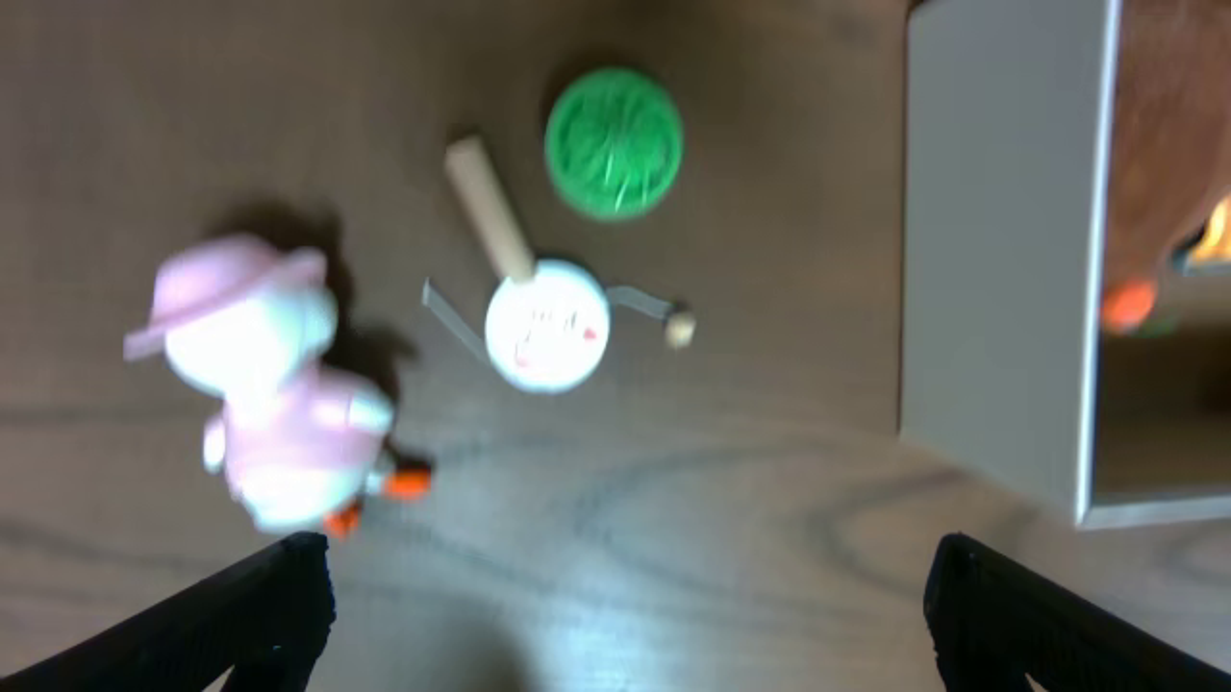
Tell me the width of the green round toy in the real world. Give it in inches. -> 2.0 inches
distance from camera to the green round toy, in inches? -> 9.0 inches
